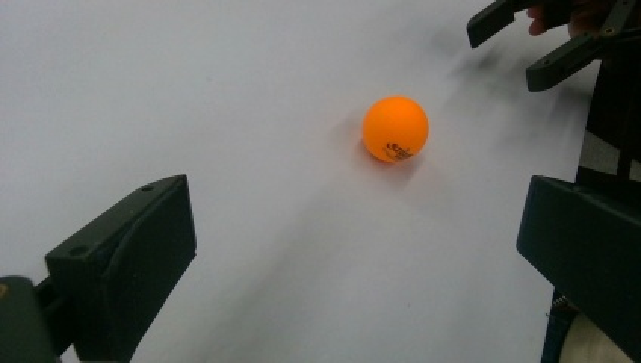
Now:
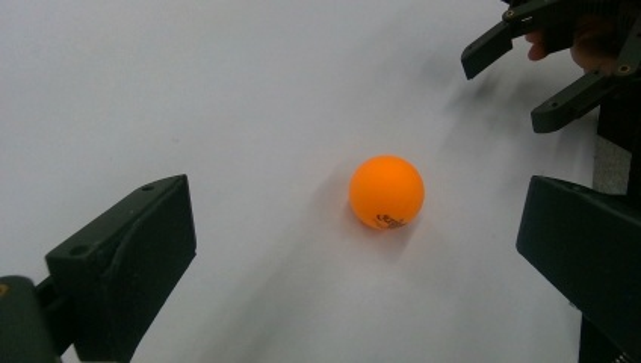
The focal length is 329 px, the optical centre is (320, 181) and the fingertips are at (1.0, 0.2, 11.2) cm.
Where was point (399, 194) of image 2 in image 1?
[407, 128]
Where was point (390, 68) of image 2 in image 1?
[402, 38]
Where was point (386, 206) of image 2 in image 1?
[395, 137]
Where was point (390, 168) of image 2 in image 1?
[400, 106]
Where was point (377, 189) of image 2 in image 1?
[388, 121]
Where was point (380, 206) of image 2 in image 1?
[390, 137]
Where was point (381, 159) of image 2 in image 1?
[393, 99]
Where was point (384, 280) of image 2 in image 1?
[390, 204]
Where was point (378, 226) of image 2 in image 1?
[387, 156]
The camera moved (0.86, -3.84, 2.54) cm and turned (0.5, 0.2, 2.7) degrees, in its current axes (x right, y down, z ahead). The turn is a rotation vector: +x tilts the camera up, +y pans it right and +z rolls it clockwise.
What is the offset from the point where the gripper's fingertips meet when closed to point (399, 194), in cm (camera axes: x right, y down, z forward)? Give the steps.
In image 1: (407, 128)
Lens distortion: small
With the camera's turn undone = (407, 128) rotated by (-0.5, -0.2, -2.7) degrees = (403, 127)
Parallax in y = 127 - 194 = -67 px
Pixels from centre = 127 - 181 = -54 px
Depth = (focal length · move down - pixels from centre · move ahead) / parallax = (329 · (-3.84) - (-54) · 2.54) / (-67) = (-1263.36 - (-137.16)) / (-67) = -1126.2 / (-67) = 16.8 cm
Right of the camera = (x - centre x) · depth / focal length = (399 - 320) · 16.8 / 329 = 4.0 cm
Down from the camera = (y - centre y) · depth / focal length = (194 - 181) · 16.8 / 329 = 0.7 cm
Offset = (right, down, depth) - fingertips = (4.0, 0.7, 16.8) - (1.0, 0.2, 11.2) = (3.0, 0.5, 5.6) cm
Would closing now pinch that exact spot? no
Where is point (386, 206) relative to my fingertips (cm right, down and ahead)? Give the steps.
In image 1: (395, 137)
Lens distortion: small
With the camera's turn undone = (395, 137) rotated by (-0.5, -0.2, -2.7) degrees = (392, 137)
Parallax in y = 137 - 206 = -69 px
Pixels from centre = 137 - 181 = -44 px
Depth = (focal length · move down - pixels from centre · move ahead) / parallax = (329 · (-3.84) - (-44) · 2.54) / (-69) = (-1263.36 - (-111.76)) / (-69) = -1151.6 / (-69) = 16.7 cm
Right of the camera = (x - centre x) · depth / focal length = (386 - 320) · 16.7 / 329 = 3.4 cm
Down from the camera = (y - centre y) · depth / focal length = (206 - 181) · 16.7 / 329 = 1.3 cm
Offset = (right, down, depth) - fingertips = (3.4, 1.3, 16.7) - (1.0, 0.2, 11.2) = (2.4, 1.1, 5.5) cm
Would closing now pinch that exact spot? no
